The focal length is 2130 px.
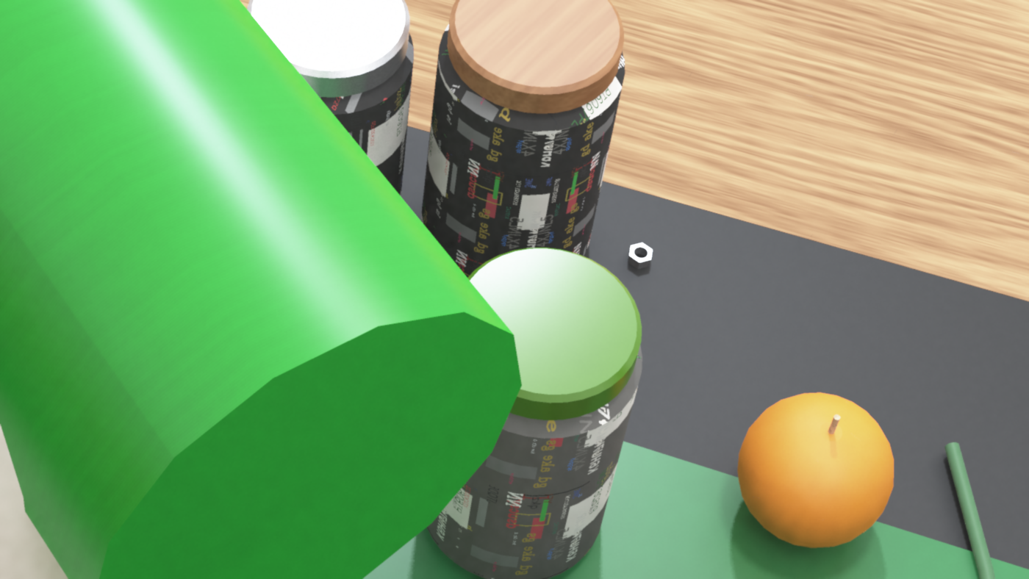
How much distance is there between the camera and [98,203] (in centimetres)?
37.2

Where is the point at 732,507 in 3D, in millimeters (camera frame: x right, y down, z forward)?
(88, 88, 859)

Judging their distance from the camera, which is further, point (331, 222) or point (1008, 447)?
point (1008, 447)

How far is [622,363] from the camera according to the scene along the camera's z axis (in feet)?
2.415

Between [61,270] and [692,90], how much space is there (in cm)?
176.9

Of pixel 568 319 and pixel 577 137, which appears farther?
pixel 577 137

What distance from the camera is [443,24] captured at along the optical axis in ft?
6.977

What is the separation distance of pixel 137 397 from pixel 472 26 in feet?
1.603

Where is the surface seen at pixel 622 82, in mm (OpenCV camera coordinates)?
(43, -82, 844)

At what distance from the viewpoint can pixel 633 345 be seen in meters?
0.741

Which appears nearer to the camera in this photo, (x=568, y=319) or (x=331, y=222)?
(x=331, y=222)

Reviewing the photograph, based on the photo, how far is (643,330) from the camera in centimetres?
91.0

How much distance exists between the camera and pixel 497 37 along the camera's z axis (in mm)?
825

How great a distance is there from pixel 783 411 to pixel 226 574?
0.464 metres

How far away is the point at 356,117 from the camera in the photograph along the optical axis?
831mm

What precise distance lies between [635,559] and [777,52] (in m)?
1.372

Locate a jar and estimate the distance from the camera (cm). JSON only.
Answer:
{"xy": [550, 417], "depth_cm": 73.3}

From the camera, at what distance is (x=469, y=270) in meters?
0.902
